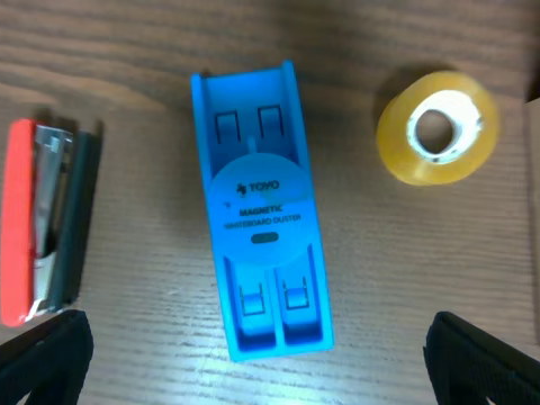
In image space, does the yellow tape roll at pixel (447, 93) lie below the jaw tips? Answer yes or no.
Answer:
no
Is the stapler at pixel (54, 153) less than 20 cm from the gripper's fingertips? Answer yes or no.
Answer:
yes
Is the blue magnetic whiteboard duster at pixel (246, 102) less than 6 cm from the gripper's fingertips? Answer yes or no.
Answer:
no
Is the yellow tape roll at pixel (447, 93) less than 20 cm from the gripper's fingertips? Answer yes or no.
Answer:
yes
